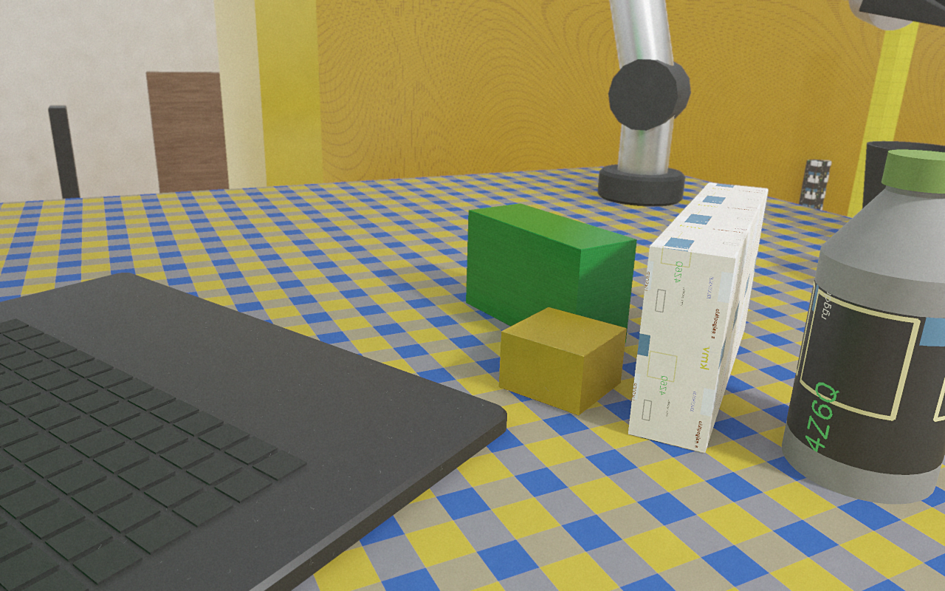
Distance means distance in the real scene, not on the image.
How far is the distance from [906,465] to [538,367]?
0.174m

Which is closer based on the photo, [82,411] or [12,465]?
[12,465]

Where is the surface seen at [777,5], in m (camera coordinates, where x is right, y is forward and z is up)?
(1.462, 3.472, 1.388)

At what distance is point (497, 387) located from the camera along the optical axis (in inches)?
16.22

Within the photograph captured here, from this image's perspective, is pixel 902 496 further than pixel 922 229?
Yes

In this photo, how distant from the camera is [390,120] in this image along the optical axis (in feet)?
15.422

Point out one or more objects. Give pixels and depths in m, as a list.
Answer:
- box (695, 315): 0.333 m
- block (562, 359): 0.381 m

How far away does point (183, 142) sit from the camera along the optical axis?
9.821 ft

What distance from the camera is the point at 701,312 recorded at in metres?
0.332

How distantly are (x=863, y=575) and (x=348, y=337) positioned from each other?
0.314 meters

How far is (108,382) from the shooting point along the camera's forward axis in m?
0.376

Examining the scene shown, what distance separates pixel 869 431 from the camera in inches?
12.19

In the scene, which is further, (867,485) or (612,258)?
(612,258)

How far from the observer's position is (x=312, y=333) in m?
0.478

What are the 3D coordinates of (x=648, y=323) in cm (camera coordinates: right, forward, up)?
(8.4, 34.4, -1.3)

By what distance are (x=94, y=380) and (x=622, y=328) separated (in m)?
0.284

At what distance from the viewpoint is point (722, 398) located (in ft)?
1.328
